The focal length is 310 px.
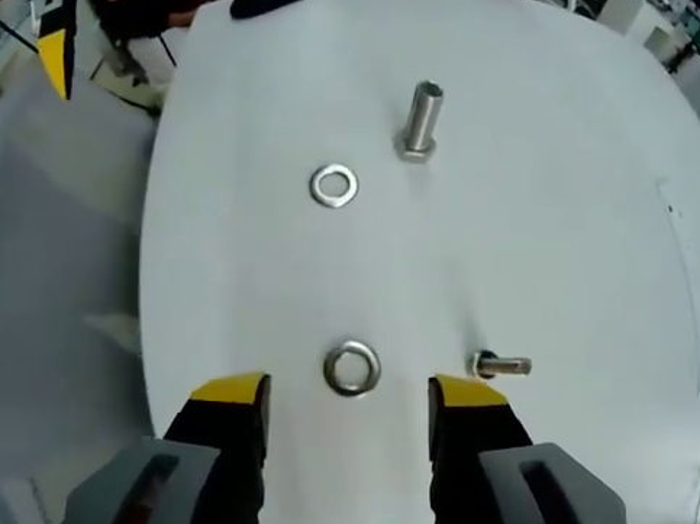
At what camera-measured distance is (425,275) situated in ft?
0.654

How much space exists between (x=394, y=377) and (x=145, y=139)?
0.303m

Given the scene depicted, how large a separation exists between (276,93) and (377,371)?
248mm

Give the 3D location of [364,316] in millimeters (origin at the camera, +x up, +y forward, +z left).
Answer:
(-34, 191, -9)

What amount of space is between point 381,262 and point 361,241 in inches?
0.79

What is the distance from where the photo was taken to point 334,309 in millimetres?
192

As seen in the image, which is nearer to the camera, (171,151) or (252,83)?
(171,151)

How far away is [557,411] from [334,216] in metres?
0.222

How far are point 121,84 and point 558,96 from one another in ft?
6.379

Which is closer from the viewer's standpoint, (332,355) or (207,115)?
(332,355)

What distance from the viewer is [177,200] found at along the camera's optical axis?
0.704 feet

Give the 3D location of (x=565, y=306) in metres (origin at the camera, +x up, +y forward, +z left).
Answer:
(-0.036, 0.193, -0.166)

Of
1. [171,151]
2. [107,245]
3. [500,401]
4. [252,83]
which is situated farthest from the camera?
[252,83]

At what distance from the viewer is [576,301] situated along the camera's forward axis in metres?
0.193

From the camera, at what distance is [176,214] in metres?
0.211

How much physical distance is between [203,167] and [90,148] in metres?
0.111

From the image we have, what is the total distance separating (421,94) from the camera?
169 millimetres

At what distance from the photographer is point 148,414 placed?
177 millimetres

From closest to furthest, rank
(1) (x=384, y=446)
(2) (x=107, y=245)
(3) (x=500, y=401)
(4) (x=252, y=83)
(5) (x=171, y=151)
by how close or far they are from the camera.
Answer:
(3) (x=500, y=401) < (1) (x=384, y=446) < (2) (x=107, y=245) < (5) (x=171, y=151) < (4) (x=252, y=83)

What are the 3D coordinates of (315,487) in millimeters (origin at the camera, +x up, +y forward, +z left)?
(-145, 157, 20)

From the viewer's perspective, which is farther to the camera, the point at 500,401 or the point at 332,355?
the point at 332,355

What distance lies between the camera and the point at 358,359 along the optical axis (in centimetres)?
18.3

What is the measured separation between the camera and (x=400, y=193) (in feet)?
0.713
